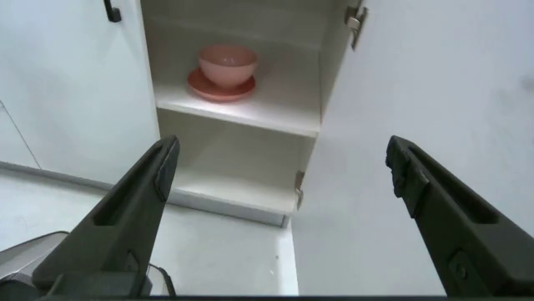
[request] How far is the pink plate @ (218, 94) from the pink bowl @ (221, 73) (centimeters)? Digits only.
[reply] 4.7
[request] how wide is the pink bowl @ (221, 73), more than 6.9 cm? Yes or no?
[reply] yes
[request] Which of these two is further from the camera: the metal hinge @ (355, 19), the pink plate @ (218, 94)?
[reply] pink plate
